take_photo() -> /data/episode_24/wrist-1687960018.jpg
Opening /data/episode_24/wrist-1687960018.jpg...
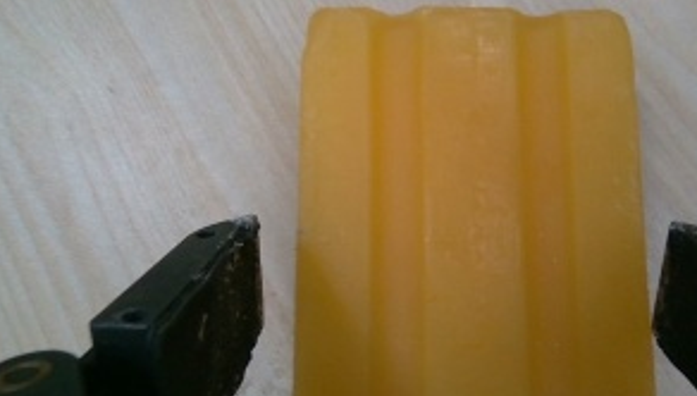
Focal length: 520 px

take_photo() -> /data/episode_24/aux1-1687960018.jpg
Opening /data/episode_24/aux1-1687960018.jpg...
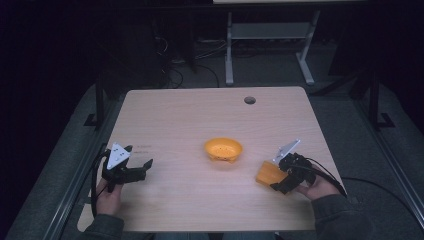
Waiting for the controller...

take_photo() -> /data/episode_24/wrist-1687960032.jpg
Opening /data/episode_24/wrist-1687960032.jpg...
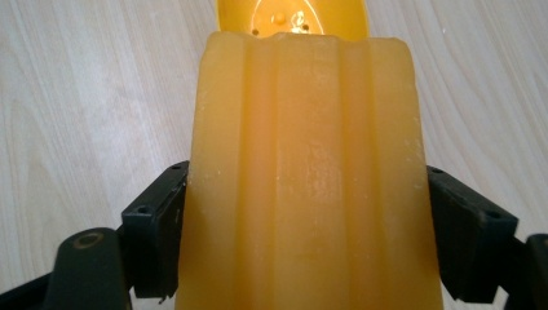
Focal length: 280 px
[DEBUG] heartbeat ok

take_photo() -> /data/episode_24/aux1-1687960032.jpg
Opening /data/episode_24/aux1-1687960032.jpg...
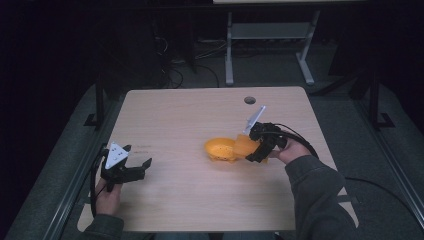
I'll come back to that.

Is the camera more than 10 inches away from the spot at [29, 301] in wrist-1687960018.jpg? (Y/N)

N

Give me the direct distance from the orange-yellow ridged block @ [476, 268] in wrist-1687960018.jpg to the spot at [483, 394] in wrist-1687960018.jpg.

around 1.0 inches

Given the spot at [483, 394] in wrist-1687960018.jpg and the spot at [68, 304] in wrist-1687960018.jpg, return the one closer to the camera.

the spot at [483, 394] in wrist-1687960018.jpg

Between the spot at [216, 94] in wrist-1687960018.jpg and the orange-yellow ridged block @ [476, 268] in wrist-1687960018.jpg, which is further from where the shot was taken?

the spot at [216, 94] in wrist-1687960018.jpg

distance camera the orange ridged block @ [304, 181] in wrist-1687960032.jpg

around 2.9 inches

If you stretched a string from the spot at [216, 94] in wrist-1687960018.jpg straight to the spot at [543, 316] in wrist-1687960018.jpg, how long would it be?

around 3.9 inches

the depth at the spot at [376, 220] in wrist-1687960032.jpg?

around 2.9 inches

